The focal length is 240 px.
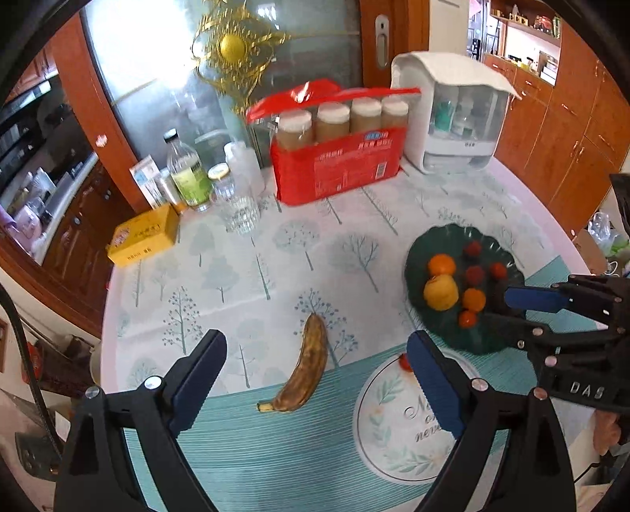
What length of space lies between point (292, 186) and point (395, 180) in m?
0.25

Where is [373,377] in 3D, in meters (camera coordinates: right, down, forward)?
(0.080, 0.164, 0.293)

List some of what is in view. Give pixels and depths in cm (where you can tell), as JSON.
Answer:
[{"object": "yellow box", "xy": [143, 236], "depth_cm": 43.3}, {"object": "glass", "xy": [240, 209]}, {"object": "dark green plate", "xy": [437, 240], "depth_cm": 39.3}, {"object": "white dispenser box", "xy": [453, 118], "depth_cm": 41.3}, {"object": "brown overripe banana", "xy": [305, 369], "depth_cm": 27.9}]

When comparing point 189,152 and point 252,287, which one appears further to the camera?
point 189,152

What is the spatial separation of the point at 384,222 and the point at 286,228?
18.7 centimetres

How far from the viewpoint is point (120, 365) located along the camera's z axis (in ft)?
1.03

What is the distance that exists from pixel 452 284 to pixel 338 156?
28.7cm

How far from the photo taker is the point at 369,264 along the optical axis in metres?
0.40

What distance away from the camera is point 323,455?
9.26 inches

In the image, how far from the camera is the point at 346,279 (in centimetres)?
38.6

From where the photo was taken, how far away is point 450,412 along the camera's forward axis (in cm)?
6.2

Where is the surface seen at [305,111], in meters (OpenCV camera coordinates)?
(-0.016, -0.234, 0.344)

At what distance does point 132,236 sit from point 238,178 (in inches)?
11.13

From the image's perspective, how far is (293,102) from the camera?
1.081 ft

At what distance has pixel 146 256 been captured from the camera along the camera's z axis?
457 mm

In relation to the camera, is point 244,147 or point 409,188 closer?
point 244,147

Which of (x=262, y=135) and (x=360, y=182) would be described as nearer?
(x=360, y=182)

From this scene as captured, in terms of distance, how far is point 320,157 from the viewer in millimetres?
398
